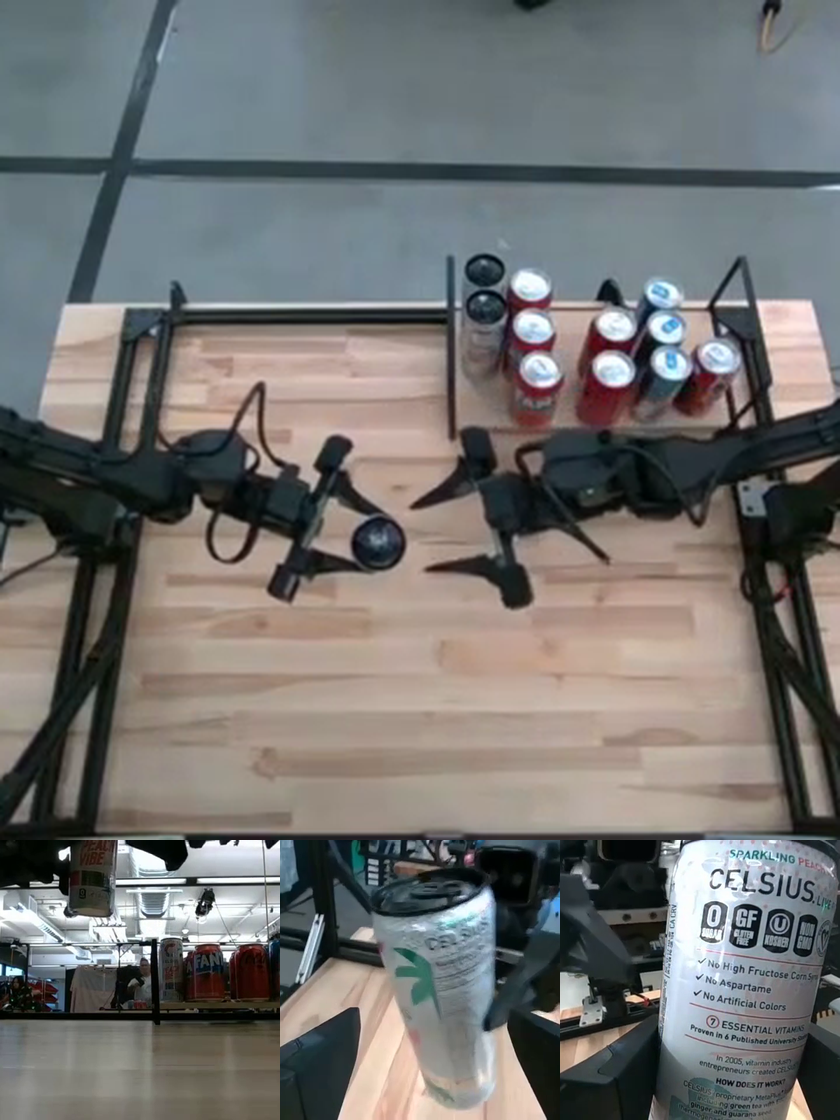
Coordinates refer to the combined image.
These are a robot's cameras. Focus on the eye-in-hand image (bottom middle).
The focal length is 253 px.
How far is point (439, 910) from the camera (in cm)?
9.8
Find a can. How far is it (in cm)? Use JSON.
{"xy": [446, 980], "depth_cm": 11.2}
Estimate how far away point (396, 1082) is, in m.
0.362
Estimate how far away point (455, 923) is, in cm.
10.0
